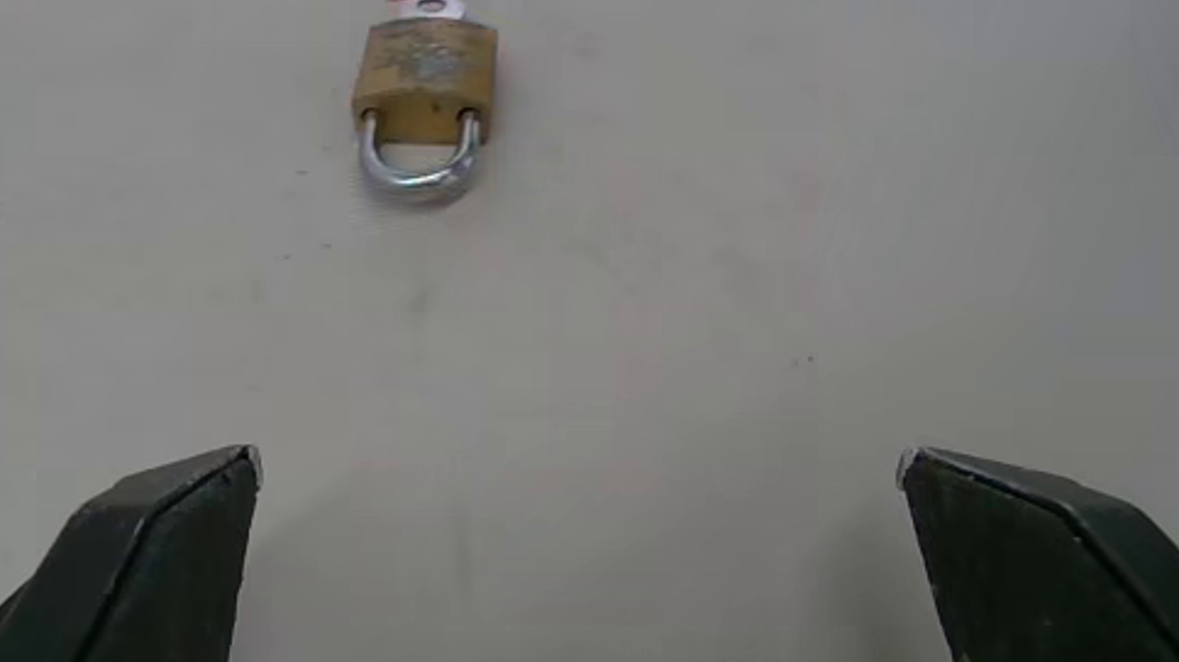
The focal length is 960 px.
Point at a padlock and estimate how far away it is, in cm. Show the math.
Pixel: (425, 74)
Endpoints: (358, 81), (492, 108)
Span in pixels = √((492 - 358)² + (108 - 81)²) = 137 px
Actual span ≈ 2.1 cm
Depth = focal length × actual span / span in pixels = 960 × 2.1 / 137 = 14.7 cm
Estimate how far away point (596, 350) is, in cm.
12.4
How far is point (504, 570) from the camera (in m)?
0.107
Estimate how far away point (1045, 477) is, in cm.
8.4
